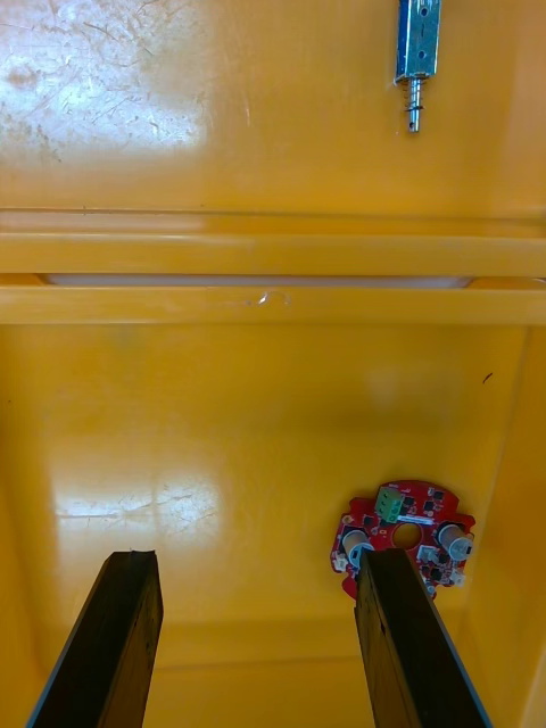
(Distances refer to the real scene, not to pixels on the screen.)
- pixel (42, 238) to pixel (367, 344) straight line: 165 mm.
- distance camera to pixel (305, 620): 307 mm.
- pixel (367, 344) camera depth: 244 mm.
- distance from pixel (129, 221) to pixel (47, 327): 70 mm.
